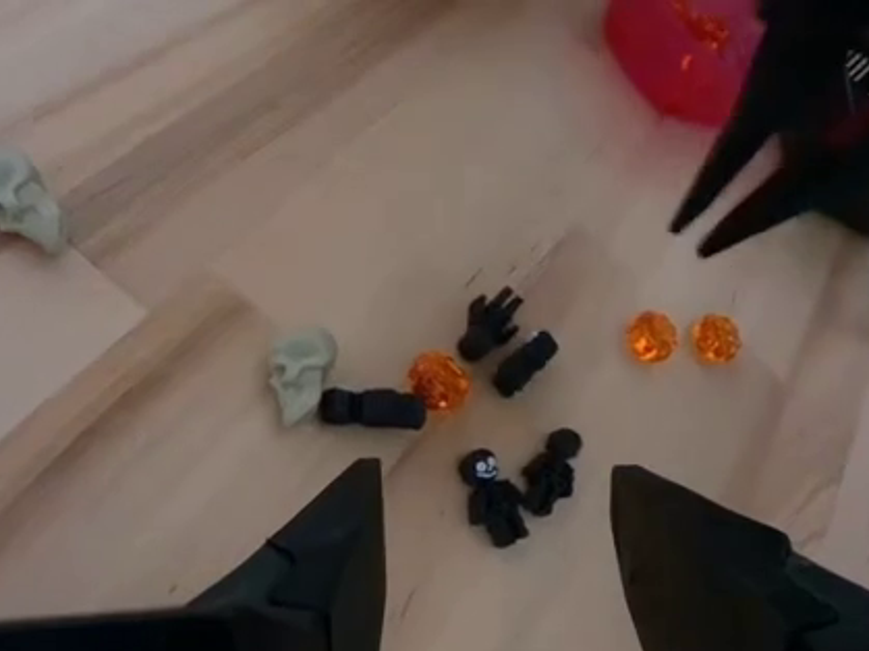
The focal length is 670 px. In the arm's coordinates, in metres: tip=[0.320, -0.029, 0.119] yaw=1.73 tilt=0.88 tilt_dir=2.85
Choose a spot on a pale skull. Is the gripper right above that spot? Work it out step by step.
Pale skull: pixel (11, 197)
Spot straight below the gripper: (316, 583)
Offset right in the picture ≈ -0.105 m
Offset up in the picture ≈ 0.099 m
Picture right, in the arm's axes = (cos(yaw), sin(yaw)) = (cos(1.73), sin(1.73)) = (-0.159, 0.987)
Picture up, in the arm's axes = (-sin(yaw), cos(yaw)) = (-0.987, -0.159)
Move = offset right × picture right + offset up × picture up = -0.105 × (-0.159, 0.987) + 0.099 × (-0.987, -0.159) = (-0.081, -0.119) m
Goal = tip + move = (0.320, -0.029) + (-0.081, -0.119) = (0.239, -0.148) m
Distance to move = √((-0.081)² + (-0.119)²) = 0.144 m
Lined up (within 0.02 m)? 0.144 ≥ 0.02, so no
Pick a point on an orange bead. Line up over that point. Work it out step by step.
Orange bead: pixel (438, 380)
Spot straight below the gripper: (316, 583)
Offset right in the picture ≈ 0.032 m
Offset up in the picture ≈ 0.070 m
Picture right, in the arm's axes = (cos(yaw), sin(yaw)) = (cos(1.73), sin(1.73)) = (-0.159, 0.987)
Picture up, in the arm's axes = (-sin(yaw), cos(yaw)) = (-0.987, -0.159)
Move = offset right × picture right + offset up × picture up = 0.032 × (-0.159, 0.987) + 0.070 × (-0.987, -0.159) = (-0.074, 0.020) m
Goal = tip + move = (0.320, -0.029) + (-0.074, 0.020) = (0.246, -0.009) m
Distance to move = √((-0.074)² + 0.020²) = 0.077 m
Already lined up (within 0.02 m)? 0.077 ≥ 0.02, so no
